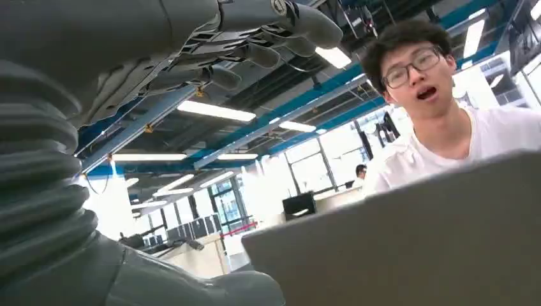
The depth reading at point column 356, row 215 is two hundred twenty millimetres.
